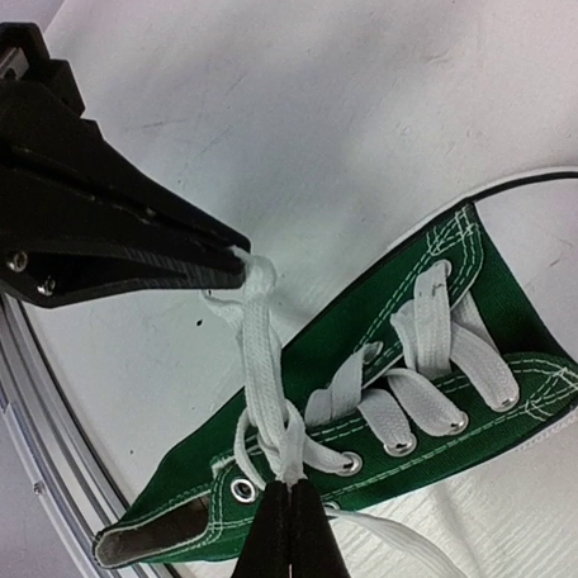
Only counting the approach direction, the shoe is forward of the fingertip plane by 4cm.
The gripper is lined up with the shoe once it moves 6cm right and 3cm up.
